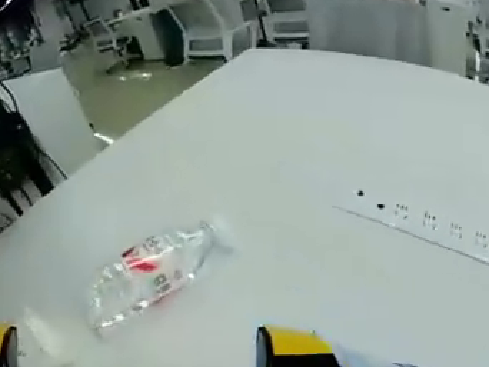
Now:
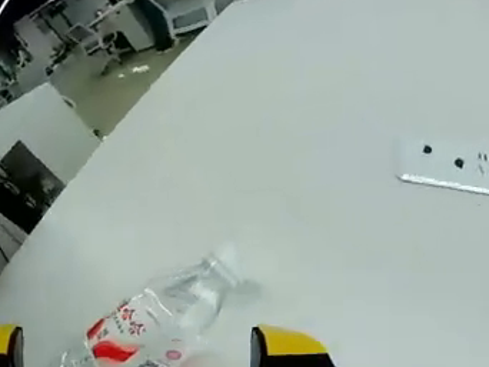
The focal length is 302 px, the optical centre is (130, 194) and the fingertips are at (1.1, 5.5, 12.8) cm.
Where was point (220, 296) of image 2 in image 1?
[207, 249]
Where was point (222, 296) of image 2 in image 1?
[208, 250]
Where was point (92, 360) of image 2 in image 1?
[120, 269]
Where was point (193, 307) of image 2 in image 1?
[195, 248]
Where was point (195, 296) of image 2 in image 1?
[196, 241]
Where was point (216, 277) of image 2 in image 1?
[210, 235]
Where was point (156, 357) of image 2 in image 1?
[167, 273]
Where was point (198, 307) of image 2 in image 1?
[197, 248]
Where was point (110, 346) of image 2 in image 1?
[137, 261]
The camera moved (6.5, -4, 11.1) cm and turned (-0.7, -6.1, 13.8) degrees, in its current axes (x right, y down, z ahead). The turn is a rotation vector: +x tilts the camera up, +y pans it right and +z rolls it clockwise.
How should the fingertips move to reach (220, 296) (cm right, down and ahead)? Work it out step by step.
Match in image 1: (207, 249)
Lens distortion: too large to triangulate
Depth by eye ≈ 17.5 cm
Right of the camera ≈ 5.6 cm
Down from the camera ≈ 6.3 cm
From the fingertips = (right, down, depth) − fingertips = (5.6, 6.3, 17.5) − (1.1, 5.5, 12.8) = (4.5, 0.8, 4.7) cm
Between the fingers? no
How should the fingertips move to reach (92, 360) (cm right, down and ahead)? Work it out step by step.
Match in image 1: (120, 269)
Lens distortion: too large to triangulate
Depth by eye ≈ 16.9 cm
Right of the camera ≈ -2.4 cm
Down from the camera ≈ 10.5 cm
From the fingertips = (right, down, depth) − fingertips = (-2.4, 10.5, 16.9) − (1.1, 5.5, 12.8) = (-3.5, 5.0, 4.1) cm
Between the fingers? no
